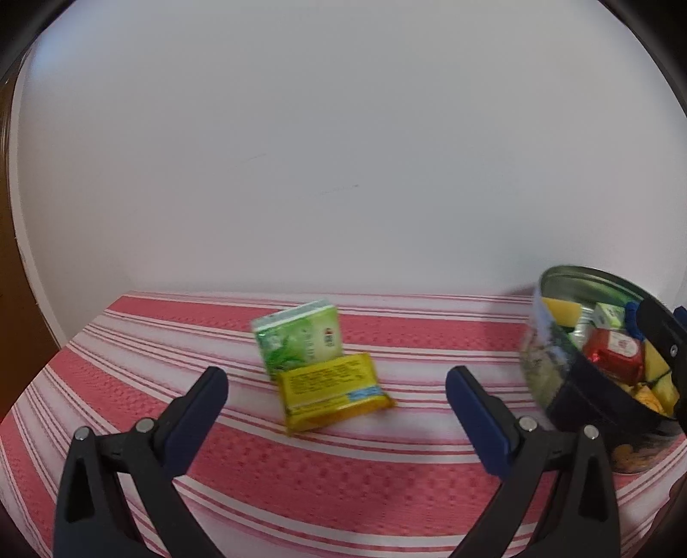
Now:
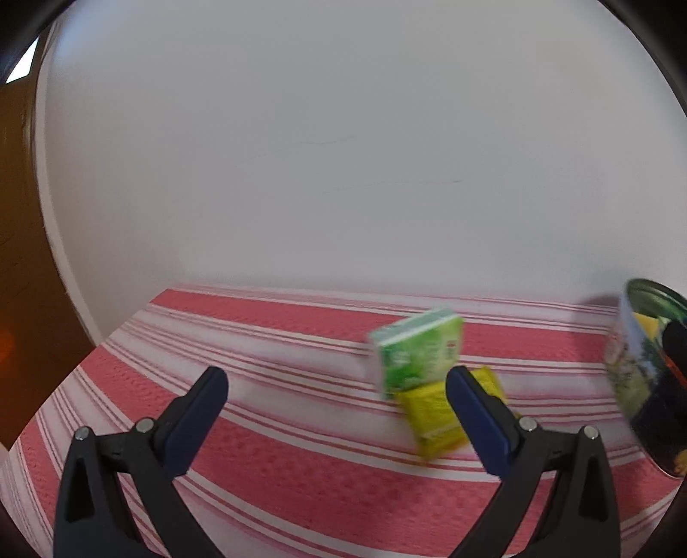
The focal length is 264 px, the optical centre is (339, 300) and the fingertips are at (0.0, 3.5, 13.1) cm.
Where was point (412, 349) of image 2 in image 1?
[285, 334]
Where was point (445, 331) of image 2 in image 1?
[317, 319]
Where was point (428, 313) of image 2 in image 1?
[306, 305]
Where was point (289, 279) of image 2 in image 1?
[220, 283]
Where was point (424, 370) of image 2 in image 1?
[304, 355]
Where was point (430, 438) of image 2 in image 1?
[293, 410]
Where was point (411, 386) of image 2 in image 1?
[291, 367]
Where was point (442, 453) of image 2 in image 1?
[309, 426]
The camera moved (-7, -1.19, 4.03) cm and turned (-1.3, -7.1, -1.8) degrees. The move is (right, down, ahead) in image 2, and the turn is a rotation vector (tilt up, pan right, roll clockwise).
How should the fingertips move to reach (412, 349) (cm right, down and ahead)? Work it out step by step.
Match in image 1: (285, 334)
Lens distortion: small
Corrected for the turn = (285, 334) rotated by (1.3, 7.1, 1.8) degrees = (318, 326)
Shift in x = 318 - 412 = -94 px
Pixels from centre = 318 - 339 = -21 px
Depth = (focal length * move right - pixels from centre * move ahead) / shift = (264 * (-7) - (-21) * 4.03) / (-94) = (-1848 - (-84.63)) / (-94) = -1763.37 / (-94) = 18.8 cm
Right of the camera ~ 5.5 cm
Down from the camera ~ 3.6 cm
From the fingertips = (right, down, depth) - fingertips = (5.5, 3.6, 18.8) - (0.0, 3.5, 13.1) = (5.5, 0.1, 5.7) cm
Would closing now pinch that exact spot? no
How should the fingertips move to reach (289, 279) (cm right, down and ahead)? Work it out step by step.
Match in image 1: (220, 283)
Lens distortion: too large to triangulate
Depth ~ 37.6 cm
Right of the camera = (x - centre x) * depth / focal length = (289 - 339) * 37.6 / 264 = -7.1 cm
Down from the camera = (y - centre y) * depth / focal length = (279 - 300) * 37.6 / 264 = -3.0 cm
From the fingertips = (right, down, depth) - fingertips = (-7.1, -3.0, 37.6) - (0.0, 3.5, 13.1) = (-7.1, -6.5, 24.5) cm
Would closing now pinch that exact spot? no
